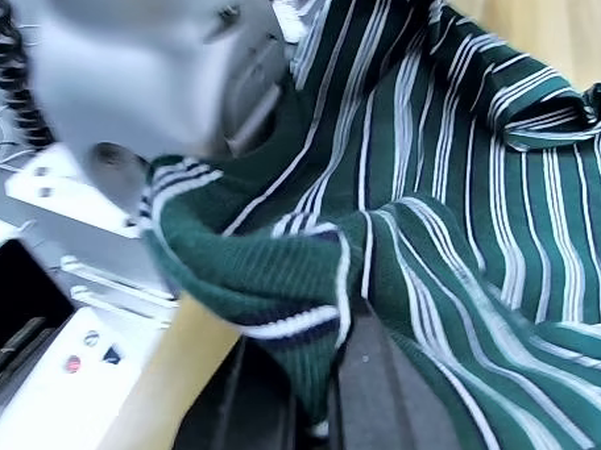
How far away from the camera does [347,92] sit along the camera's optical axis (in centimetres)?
24.5

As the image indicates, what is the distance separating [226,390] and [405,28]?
0.876ft

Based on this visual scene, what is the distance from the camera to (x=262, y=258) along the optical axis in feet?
0.232

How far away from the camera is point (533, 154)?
228 millimetres

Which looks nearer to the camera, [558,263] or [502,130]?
[558,263]

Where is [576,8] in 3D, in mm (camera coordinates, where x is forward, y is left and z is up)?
(364, -254, 199)

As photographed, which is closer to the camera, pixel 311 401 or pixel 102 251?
pixel 311 401

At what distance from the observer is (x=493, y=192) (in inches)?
8.13

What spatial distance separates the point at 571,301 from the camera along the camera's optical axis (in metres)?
0.163

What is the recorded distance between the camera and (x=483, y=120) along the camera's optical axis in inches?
9.47

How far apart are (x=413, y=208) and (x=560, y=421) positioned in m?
0.100

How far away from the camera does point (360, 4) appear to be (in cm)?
25.5

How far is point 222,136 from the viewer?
0.179 metres

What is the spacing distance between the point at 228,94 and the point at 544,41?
290mm

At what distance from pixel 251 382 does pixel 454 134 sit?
0.688 feet

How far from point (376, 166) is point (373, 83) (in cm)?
7.4

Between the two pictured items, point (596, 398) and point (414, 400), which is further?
point (596, 398)

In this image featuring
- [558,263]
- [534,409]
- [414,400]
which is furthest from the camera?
[558,263]

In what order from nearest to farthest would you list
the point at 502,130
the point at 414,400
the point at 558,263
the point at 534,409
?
1. the point at 414,400
2. the point at 534,409
3. the point at 558,263
4. the point at 502,130

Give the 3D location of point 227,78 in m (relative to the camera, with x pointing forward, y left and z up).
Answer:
(0.170, 0.029, 0.060)

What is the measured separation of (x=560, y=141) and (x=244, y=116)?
0.606 ft

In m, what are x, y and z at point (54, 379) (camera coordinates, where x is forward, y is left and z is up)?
(0.774, 0.463, -0.294)

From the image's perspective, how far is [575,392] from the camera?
0.442ft
